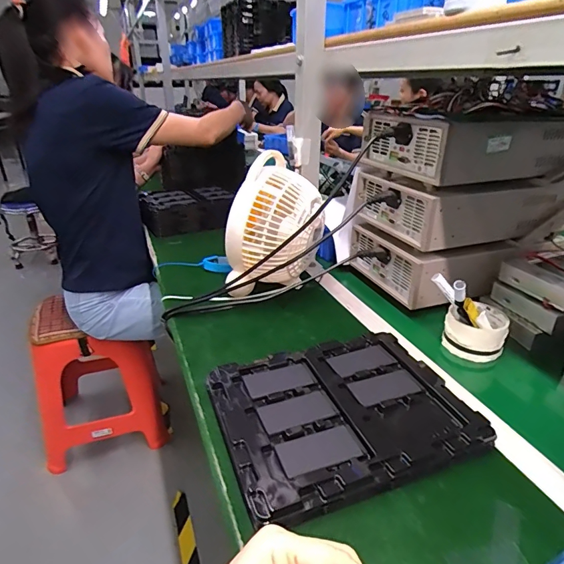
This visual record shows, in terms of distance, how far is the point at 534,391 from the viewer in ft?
2.253

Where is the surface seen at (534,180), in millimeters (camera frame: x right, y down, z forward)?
(424, -171, 686)

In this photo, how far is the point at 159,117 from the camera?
103.0cm

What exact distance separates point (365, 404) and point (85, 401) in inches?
54.88

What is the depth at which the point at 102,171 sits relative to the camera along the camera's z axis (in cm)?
94.0

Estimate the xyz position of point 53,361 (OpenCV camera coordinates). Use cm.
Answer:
(-63.6, 22.0, 113.7)

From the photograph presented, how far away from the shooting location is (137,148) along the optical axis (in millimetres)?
1008

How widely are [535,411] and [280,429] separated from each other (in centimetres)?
50.5

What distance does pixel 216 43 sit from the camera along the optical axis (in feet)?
5.907

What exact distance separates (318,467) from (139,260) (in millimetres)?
806

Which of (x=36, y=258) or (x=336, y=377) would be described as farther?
(x=36, y=258)

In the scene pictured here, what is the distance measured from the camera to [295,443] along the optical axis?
0.434 m

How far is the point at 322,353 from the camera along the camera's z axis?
1.892ft

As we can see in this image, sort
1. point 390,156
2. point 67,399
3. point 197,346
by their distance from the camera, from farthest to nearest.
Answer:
point 67,399 > point 390,156 > point 197,346

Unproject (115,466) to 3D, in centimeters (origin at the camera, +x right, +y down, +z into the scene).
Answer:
(-53.9, 59.7, 132.9)

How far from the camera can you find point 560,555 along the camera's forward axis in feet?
1.168

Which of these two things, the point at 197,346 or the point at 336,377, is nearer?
the point at 336,377

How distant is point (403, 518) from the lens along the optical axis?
15.14 inches

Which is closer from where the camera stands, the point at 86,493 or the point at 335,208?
the point at 335,208

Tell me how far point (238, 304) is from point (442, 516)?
45.8 centimetres

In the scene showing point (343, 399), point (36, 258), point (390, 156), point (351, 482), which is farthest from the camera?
point (36, 258)

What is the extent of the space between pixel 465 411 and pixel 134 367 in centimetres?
99.3

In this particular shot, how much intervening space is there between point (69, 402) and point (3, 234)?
1368 millimetres
